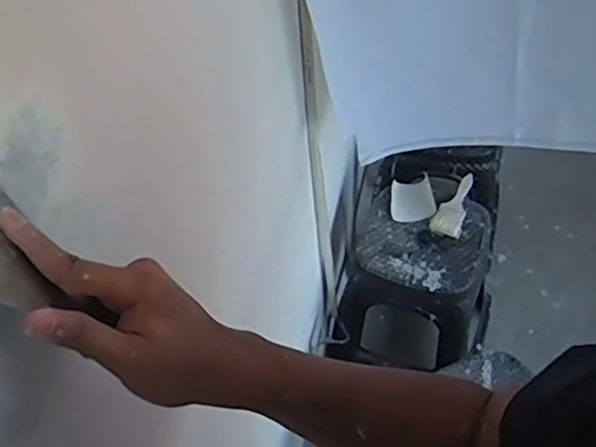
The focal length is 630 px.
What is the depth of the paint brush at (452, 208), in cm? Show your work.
Edges: (469, 173), (452, 238)
Real span across the view ≈ 15.7 cm
Apparent span = √((469 − 452)² + (238 − 173)²) = 67 px
Depth = focal length × real span / apparent span = 630 × 15.7 / 67 = 147.6 cm
